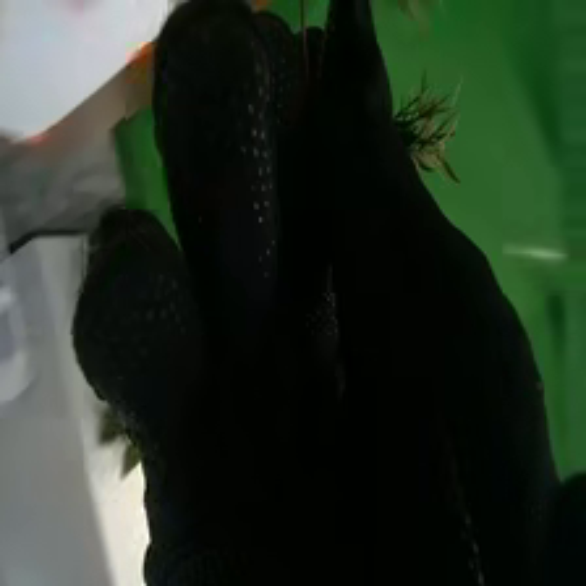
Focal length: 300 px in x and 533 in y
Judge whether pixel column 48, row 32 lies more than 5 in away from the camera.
Yes
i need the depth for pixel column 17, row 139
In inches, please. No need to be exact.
14 in
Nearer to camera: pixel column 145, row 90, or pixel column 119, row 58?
Pixel column 119, row 58
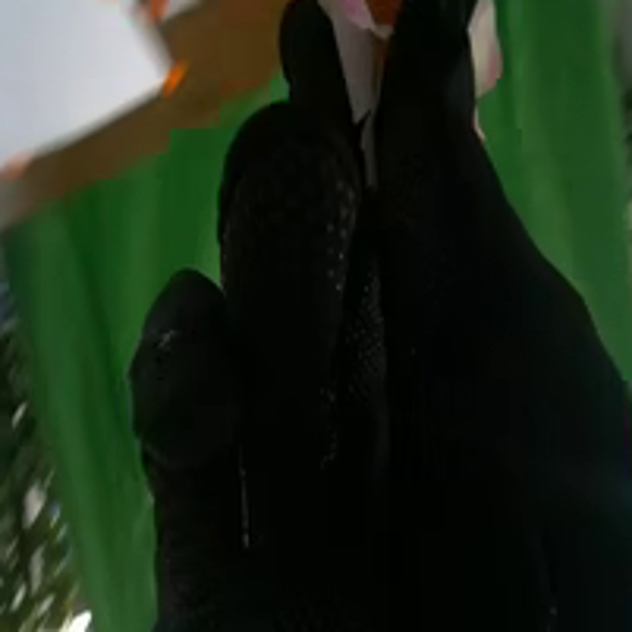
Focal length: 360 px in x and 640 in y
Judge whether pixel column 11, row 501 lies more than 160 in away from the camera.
No
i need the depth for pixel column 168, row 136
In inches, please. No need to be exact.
13 in
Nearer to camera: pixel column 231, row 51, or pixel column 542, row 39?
Pixel column 231, row 51
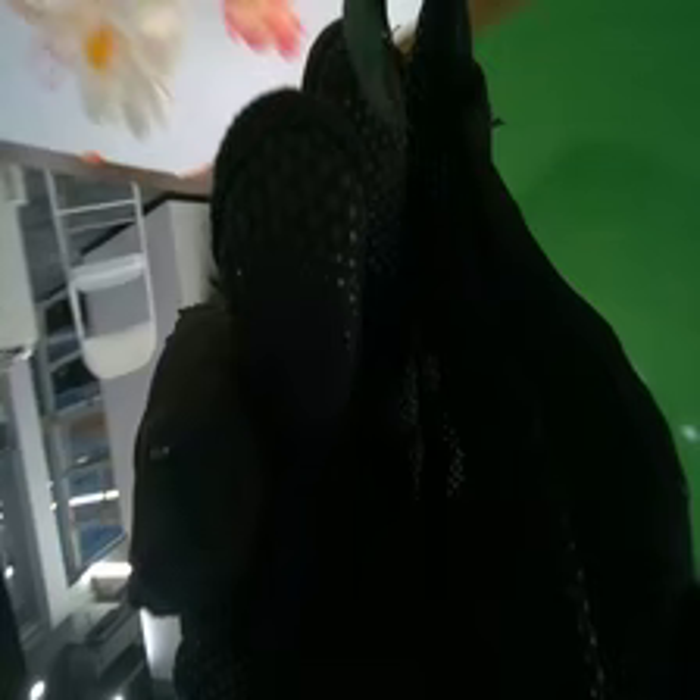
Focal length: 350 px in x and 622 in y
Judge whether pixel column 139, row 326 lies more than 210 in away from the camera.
No
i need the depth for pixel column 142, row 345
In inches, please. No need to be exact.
97 in
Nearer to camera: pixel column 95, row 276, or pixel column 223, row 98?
Pixel column 223, row 98
